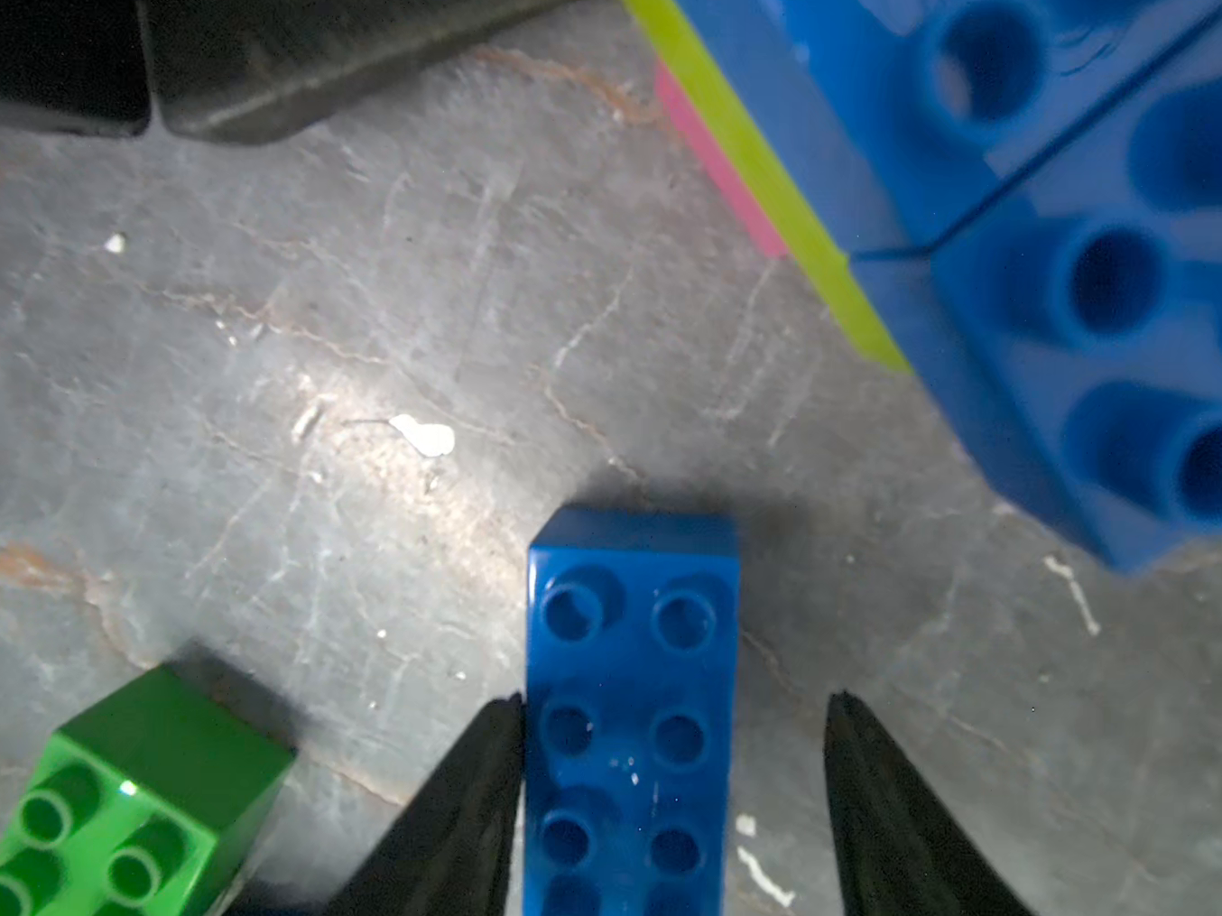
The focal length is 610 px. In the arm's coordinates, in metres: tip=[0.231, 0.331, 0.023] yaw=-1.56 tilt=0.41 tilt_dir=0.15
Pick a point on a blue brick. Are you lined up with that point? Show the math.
Blue brick: pixel (631, 620)
Spot straight below the gripper: (680, 729)
Error right in the picture ≈ -0.007 m
Error up in the picture ≈ 0.020 m
Picture right, in the arm's axes = (cos(yaw), sin(yaw)) = (cos(-1.56), sin(-1.56)) = (0.011, -1.000)
Picture up, in the arm's axes = (-sin(yaw), cos(yaw)) = (1.000, 0.011)
Move = error right × picture right + error up × picture up = -0.007 × (0.011, -1.000) + 0.020 × (1.000, 0.011) = (0.020, 0.007) m
Goal = tip + move = (0.231, 0.331) + (0.020, 0.007) = (0.251, 0.338) m
Length of the move = √(0.020² + 0.007²) = 0.021 m
Lined up (within 0.02 m)? 0.021 ≥ 0.02, so no
